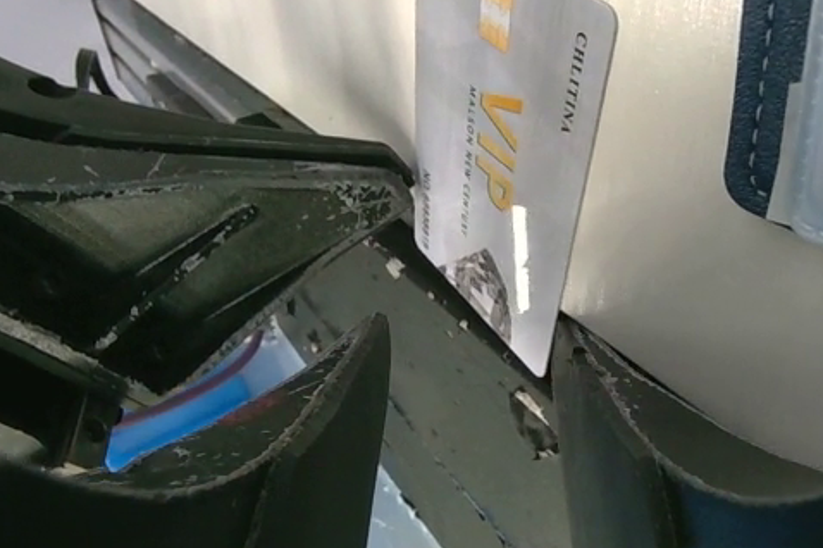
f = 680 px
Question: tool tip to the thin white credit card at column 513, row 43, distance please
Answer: Around 6.3cm, I'd say.

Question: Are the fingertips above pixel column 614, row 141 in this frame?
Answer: No.

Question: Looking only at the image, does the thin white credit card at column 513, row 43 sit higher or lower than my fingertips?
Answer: In the image, the thin white credit card at column 513, row 43 appears higher than the fingertips.

